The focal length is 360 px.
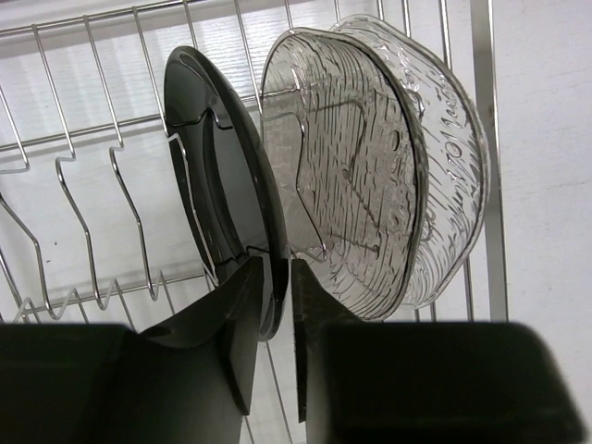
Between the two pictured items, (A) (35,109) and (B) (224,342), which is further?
(A) (35,109)

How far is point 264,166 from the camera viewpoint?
0.129 meters

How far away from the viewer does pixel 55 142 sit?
9.79 inches

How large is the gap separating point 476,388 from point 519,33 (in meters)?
0.317

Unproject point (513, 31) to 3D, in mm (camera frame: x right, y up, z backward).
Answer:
(163, 141, -261)

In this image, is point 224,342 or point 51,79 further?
point 51,79

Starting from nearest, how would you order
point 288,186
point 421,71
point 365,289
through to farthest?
point 421,71 → point 365,289 → point 288,186

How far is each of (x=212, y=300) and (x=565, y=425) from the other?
0.080m

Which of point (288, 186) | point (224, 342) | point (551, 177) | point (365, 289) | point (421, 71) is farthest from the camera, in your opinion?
point (551, 177)

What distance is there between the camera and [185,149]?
0.655ft

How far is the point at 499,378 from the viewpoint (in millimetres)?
30

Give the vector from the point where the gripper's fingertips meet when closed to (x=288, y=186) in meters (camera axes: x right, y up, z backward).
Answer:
(0.005, 0.042, -0.084)

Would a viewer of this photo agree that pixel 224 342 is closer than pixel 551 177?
Yes

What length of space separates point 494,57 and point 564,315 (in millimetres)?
235

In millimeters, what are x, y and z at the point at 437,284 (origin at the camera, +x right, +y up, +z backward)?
(65, -26, -158)

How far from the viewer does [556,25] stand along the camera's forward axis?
0.263 m

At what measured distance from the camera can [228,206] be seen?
18.5 cm

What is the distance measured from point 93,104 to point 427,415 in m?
0.277

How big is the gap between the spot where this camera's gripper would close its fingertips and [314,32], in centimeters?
10.7

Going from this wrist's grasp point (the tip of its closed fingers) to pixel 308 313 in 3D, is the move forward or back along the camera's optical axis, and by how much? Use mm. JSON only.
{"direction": "back", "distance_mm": 63}

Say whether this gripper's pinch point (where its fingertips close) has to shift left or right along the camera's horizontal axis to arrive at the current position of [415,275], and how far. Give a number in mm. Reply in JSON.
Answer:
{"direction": "right", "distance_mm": 60}

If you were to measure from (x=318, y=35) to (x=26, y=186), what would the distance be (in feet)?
0.743

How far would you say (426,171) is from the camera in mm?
129

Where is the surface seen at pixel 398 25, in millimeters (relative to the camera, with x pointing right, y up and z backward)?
(77, 140, -253)

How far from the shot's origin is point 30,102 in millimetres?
240

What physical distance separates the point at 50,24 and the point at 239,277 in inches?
8.94

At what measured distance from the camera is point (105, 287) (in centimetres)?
27.7
